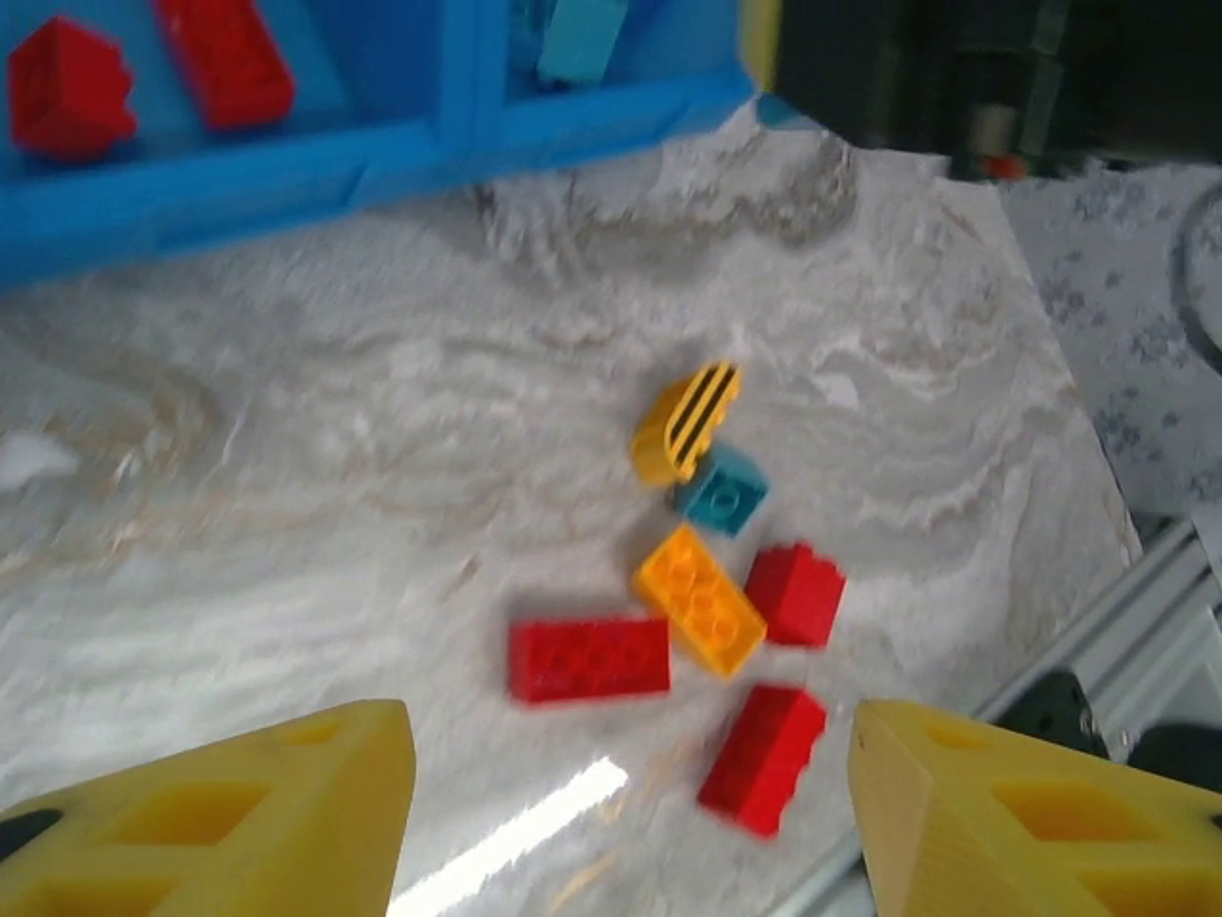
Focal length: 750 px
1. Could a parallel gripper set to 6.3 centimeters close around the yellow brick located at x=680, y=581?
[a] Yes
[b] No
a
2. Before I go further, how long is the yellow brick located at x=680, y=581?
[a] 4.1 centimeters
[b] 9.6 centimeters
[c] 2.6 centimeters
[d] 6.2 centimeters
d
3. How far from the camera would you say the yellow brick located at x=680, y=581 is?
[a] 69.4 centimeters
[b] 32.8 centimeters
b
